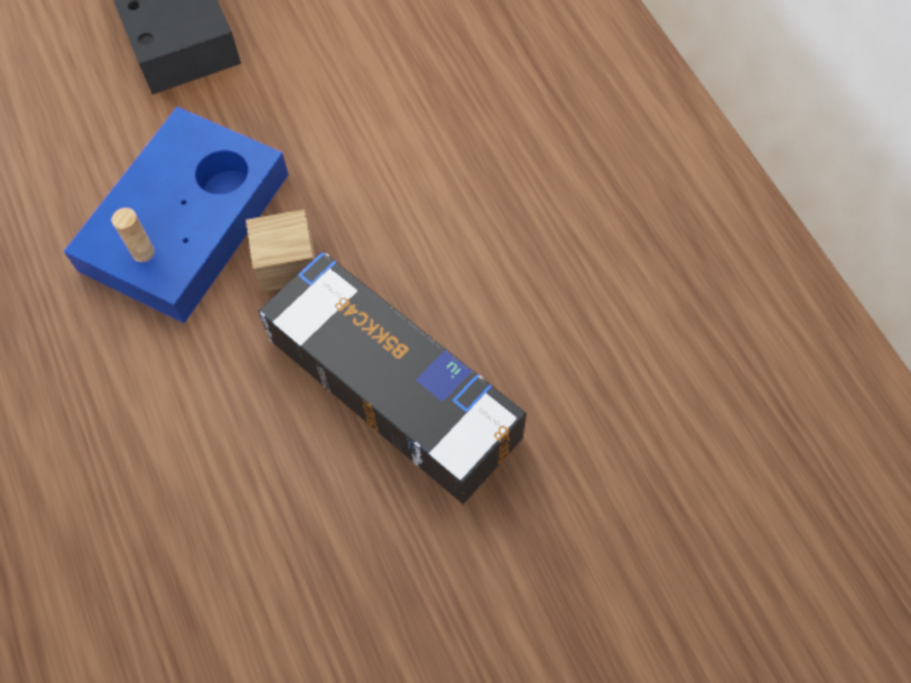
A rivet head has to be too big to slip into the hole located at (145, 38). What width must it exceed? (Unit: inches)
0.5
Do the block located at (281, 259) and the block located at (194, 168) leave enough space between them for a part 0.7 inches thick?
nope
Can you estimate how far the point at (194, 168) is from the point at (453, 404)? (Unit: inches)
11.0
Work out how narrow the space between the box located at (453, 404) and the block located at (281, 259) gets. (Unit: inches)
0.3
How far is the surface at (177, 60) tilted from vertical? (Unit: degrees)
0
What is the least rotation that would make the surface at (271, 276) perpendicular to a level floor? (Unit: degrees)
0
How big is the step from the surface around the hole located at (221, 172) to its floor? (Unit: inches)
1.0
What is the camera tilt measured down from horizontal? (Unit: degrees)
64
